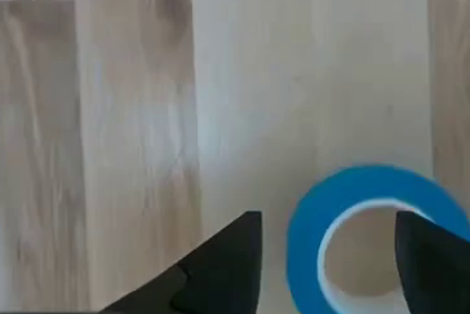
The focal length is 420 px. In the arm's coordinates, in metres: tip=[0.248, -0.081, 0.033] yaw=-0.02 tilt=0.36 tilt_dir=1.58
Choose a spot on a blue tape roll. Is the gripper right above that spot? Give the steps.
Blue tape roll: pixel (363, 188)
Where the gripper would land: (326, 215)
Offset right in the image ≈ 0.012 m
Offset up in the image ≈ 0.008 m
Image right, in the arm's axes = (cos(yaw), sin(yaw)) = (cos(-0.02), sin(-0.02)) = (1.000, -0.020)
Image up, in the arm's axes = (-sin(yaw), cos(yaw)) = (0.020, 1.000)
Move = offset right × image right + offset up × image up = 0.012 × (1.000, -0.020) + 0.008 × (0.020, 1.000) = (0.012, 0.008) m
New position = tip + move = (0.248, -0.081) + (0.012, 0.008) = (0.260, -0.073) m
Length of the move = √(0.012² + 0.008²) = 0.014 m
Lined up (within 0.02 m)? 0.014 < 0.02, so yes
